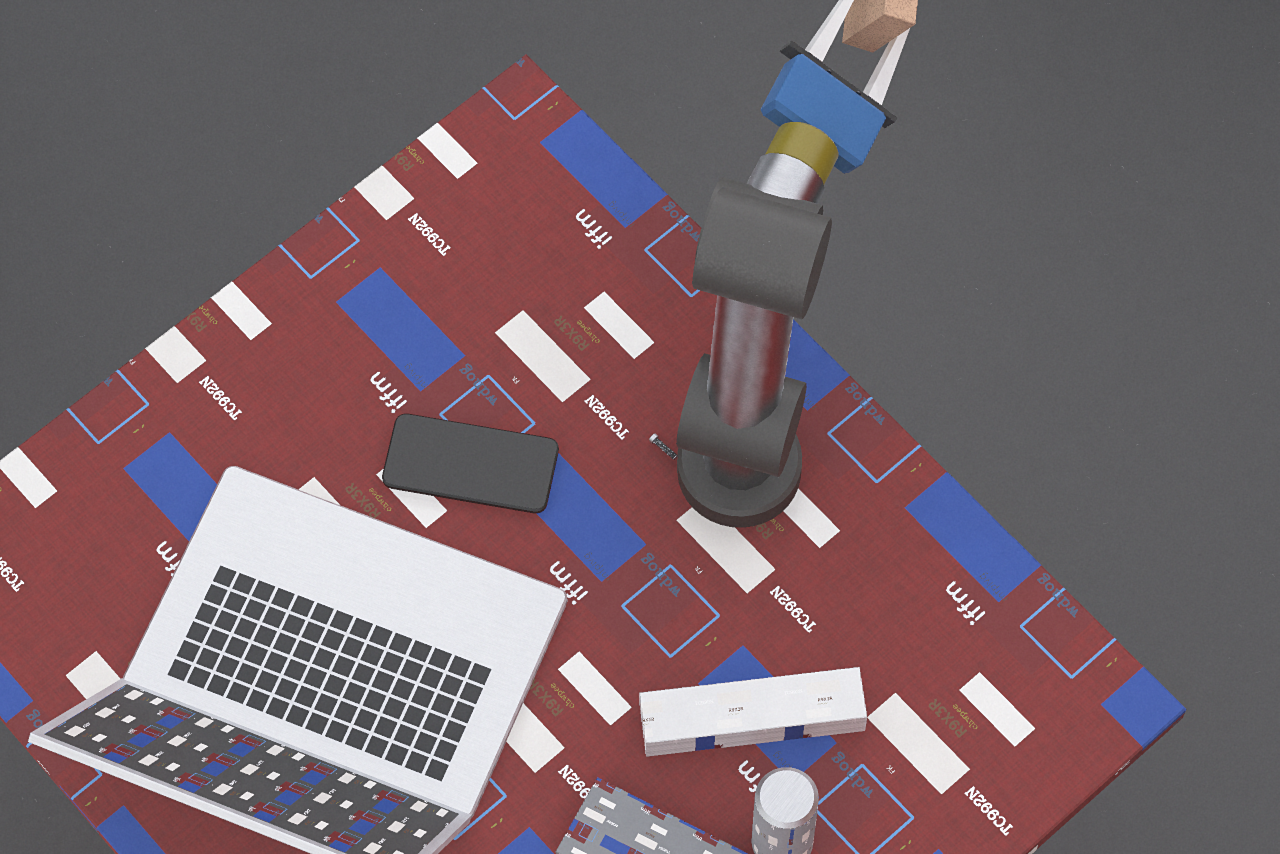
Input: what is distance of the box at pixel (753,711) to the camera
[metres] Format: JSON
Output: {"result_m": 2.95}
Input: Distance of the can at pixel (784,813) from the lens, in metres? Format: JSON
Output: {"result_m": 2.81}
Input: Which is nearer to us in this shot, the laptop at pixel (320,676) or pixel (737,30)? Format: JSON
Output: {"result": "laptop at pixel (320,676)"}
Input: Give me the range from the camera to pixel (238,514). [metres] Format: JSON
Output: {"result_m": 3.05}
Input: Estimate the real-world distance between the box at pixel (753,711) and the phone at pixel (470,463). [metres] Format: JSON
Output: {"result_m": 0.35}
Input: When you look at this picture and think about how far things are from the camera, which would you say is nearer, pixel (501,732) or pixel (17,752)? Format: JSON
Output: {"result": "pixel (501,732)"}
